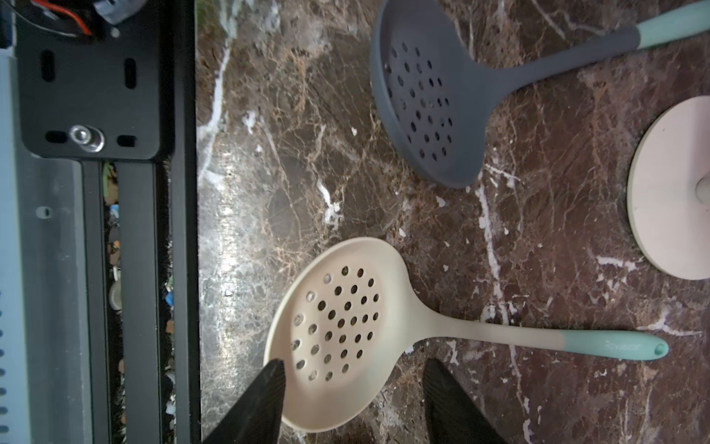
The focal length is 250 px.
**Question:** So is the spot at pixel 191,418 further from the camera than 90 mm, would you say? Yes or no?
**Answer:** Yes.

**Question:** From the spot at pixel 448,400, how far is the spot at pixel 639,325? Give it in mm. Use a full sentence.
**Answer:** As the crow flies, the spot at pixel 448,400 to the spot at pixel 639,325 is 256 mm.

**Question:** Say the depth of the spot at pixel 448,400. Give it in mm. Use a full sentence.
**Answer:** From where the picture was taken, the spot at pixel 448,400 is about 71 mm away.

**Question:** how far the spot at pixel 238,269 from the spot at pixel 191,418
Give it in mm. Reply in plain English.
**Answer:** Straight-line distance, the spot at pixel 238,269 to the spot at pixel 191,418: 98 mm.

**Question:** Who's closer to the camera, the spot at pixel 238,269 or the spot at pixel 583,167? Use a full sentence.
**Answer:** In the depth comparison of the spot at pixel 238,269 and the spot at pixel 583,167, the closer one is the spot at pixel 238,269.

**Question:** Tell which is farther away: the spot at pixel 639,325 or the spot at pixel 61,222. Use a full sentence.
**Answer:** When the spot at pixel 639,325 and the spot at pixel 61,222 are compared by camera distance, the farther is the spot at pixel 639,325.

